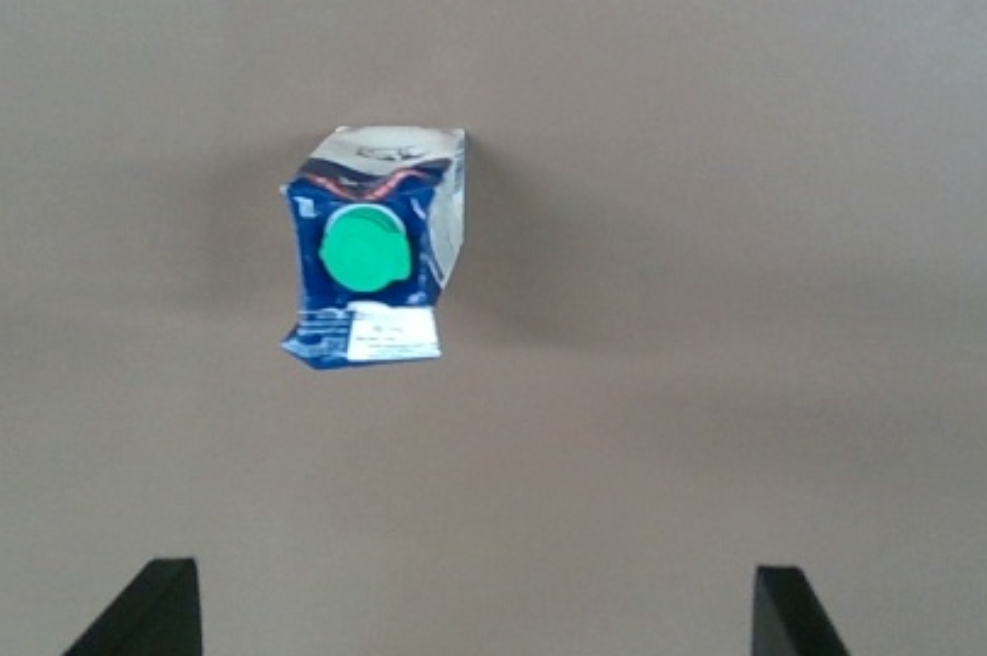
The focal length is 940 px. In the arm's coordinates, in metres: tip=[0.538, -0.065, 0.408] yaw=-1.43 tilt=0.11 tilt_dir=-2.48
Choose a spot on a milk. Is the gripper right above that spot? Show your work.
Milk: at (373, 251)
Going straight down, the gripper lands at: (483, 202)
Error right in the picture ≈ -0.039 m
Error up in the picture ≈ 0.021 m, ignoring height (the point only appears below the landing spot because of the viewpoint)
Picture right, in the arm's axes = (cos(yaw), sin(yaw)) = (cos(-1.43), sin(-1.43)) = (0.140, -0.990)
Picture up, in the arm's axes = (-sin(yaw), cos(yaw)) = (0.990, 0.140)
Move = error right * picture right + error up * picture up = -0.039 * (0.140, -0.990) + 0.021 * (0.990, 0.140) = (0.015, 0.042) m
Goal = tip + move = (0.538, -0.065) + (0.015, 0.042) = (0.553, -0.023) m
Length of the move = sqrt(0.015^2 + 0.042^2) = 0.045 m
Lined up (within 0.02 m)? 0.045 >= 0.02, so no
